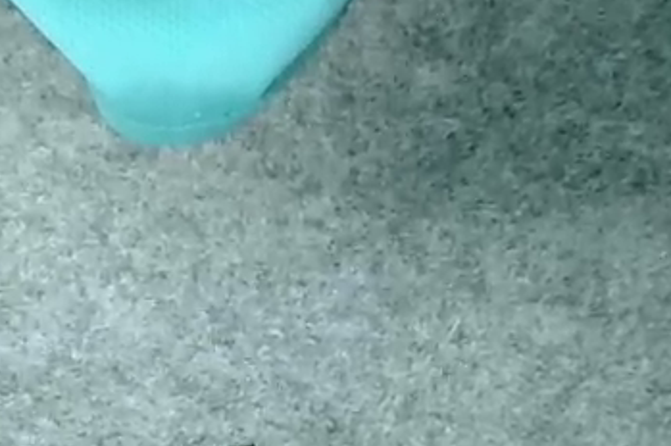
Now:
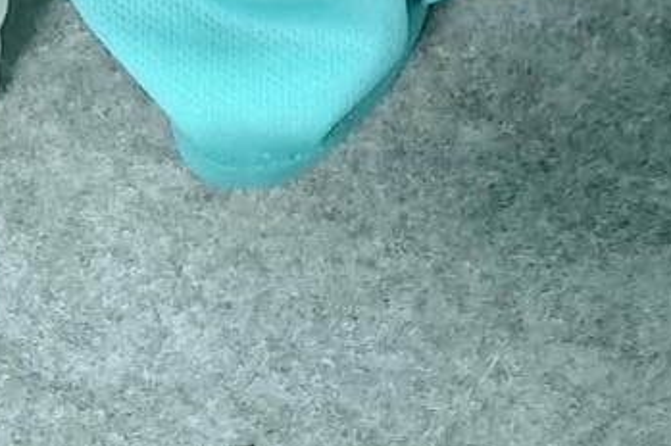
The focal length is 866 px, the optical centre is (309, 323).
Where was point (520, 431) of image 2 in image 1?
[483, 397]
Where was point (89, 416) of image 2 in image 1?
[14, 401]
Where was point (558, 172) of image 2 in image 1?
[524, 117]
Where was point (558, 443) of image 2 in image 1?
[523, 407]
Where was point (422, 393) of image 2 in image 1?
[378, 361]
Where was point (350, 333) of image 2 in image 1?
[299, 301]
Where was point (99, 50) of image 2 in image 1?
out of view
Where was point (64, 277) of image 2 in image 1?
out of view
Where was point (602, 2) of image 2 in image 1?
out of view
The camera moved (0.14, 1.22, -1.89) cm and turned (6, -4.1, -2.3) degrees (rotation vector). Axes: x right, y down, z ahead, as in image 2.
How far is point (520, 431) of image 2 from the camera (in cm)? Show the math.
Match in image 1: (483, 397)
Lens distortion: small
Without the rotation = (483, 397) rotated by (-6, 4.1, 2.3) degrees = (547, 500)
Shift in y = 500 - 431 = 69 px
Pixels from centre = 500 - 323 = 177 px
Depth = (focal length × move down - pixels from centre × move ahead) / shift = (866 × 1.22 - 177 × (-1.89)) / 69 = (1056.52 - (-334.53)) / 69 = 1391.05 / 69 = 20.2 cm
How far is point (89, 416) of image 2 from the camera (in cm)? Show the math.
Match in image 1: (14, 401)
Lens distortion: small
Without the rotation = (14, 401) rotated by (-6, 4.1, 2.3) degrees = (73, 480)
Shift in y = 480 - 416 = 64 px
Pixels from centre = 480 - 323 = 157 px
Depth = (focal length × move down - pixels from centre × move ahead) / shift = (866 × 1.22 - 157 × (-1.89)) / 64 = (1056.52 - (-296.73)) / 64 = 1353.25 / 64 = 21.1 cm
